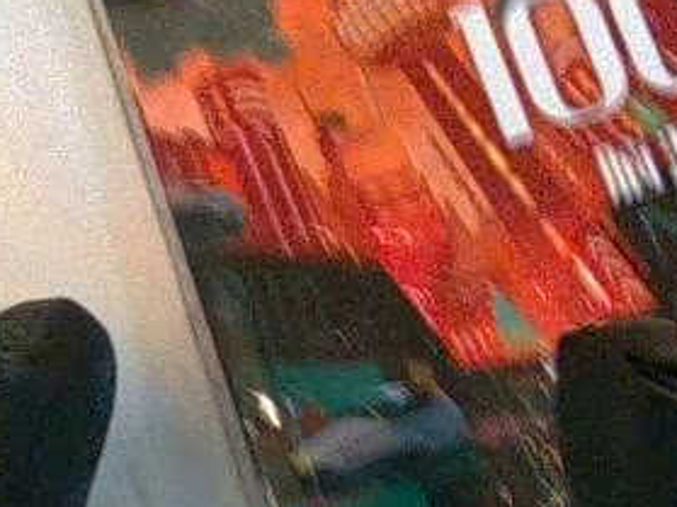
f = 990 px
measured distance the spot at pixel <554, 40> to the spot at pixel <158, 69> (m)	0.063
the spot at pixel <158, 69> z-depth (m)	0.155
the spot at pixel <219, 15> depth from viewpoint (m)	0.158
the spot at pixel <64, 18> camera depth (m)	0.158
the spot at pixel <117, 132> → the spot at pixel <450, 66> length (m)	0.053
